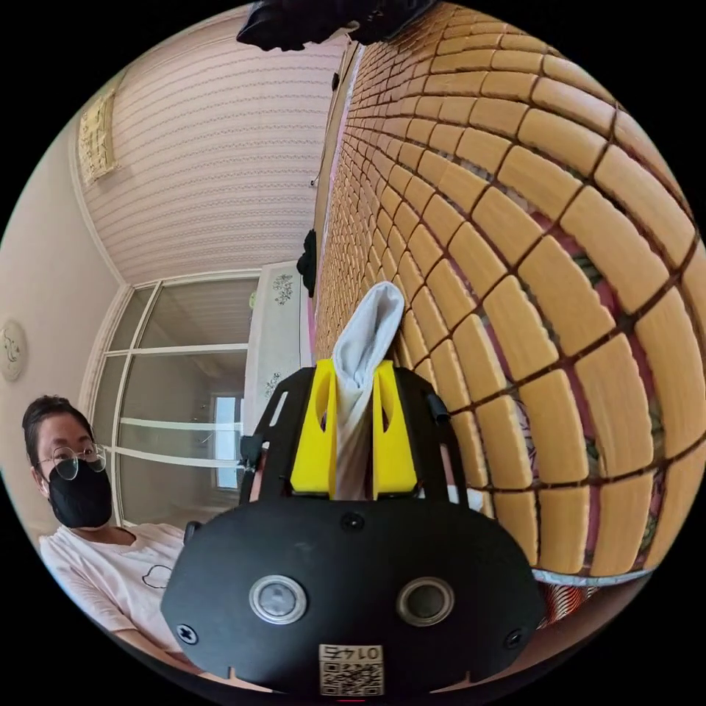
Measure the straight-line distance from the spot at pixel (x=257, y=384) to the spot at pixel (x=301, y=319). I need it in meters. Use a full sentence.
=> Measured point to point, the spot at pixel (x=257, y=384) and the spot at pixel (x=301, y=319) are 0.59 metres apart.
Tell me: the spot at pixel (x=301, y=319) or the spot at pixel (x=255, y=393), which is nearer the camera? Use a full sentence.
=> Between the spot at pixel (x=301, y=319) and the spot at pixel (x=255, y=393), the one closer to the camera is the spot at pixel (x=255, y=393).
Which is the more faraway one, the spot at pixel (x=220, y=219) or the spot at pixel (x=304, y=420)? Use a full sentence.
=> Between the spot at pixel (x=220, y=219) and the spot at pixel (x=304, y=420), the greater distance from the camera belongs to the spot at pixel (x=220, y=219).
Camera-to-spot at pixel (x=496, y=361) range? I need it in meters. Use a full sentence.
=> From where the picture was taken, the spot at pixel (x=496, y=361) is about 0.08 metres away.
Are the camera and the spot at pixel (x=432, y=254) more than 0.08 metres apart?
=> yes
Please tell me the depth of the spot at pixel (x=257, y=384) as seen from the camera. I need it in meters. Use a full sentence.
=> The spot at pixel (x=257, y=384) lies at roughly 1.31 metres from the camera.
